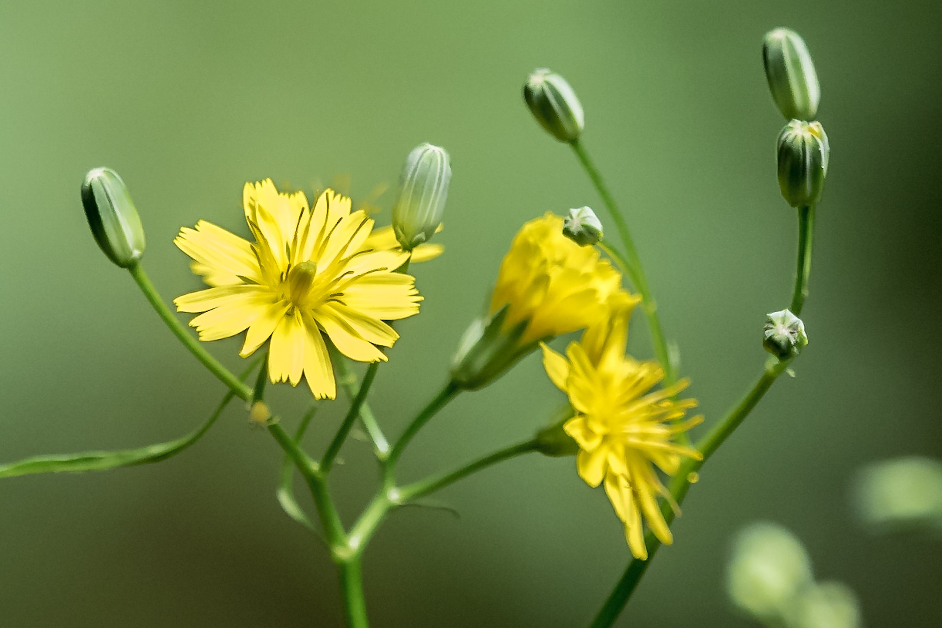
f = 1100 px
how long is the slender flower stalk @ [630, 262] actually, not in the image
Answer in cm. Number only.
1.9
What distance is the elongated green bud @ [421, 195] from the camera at in cm? Number only.
7.4
How far from the camera would you say the slender flower stalk @ [630, 262] is in cm? Number only.
8.3
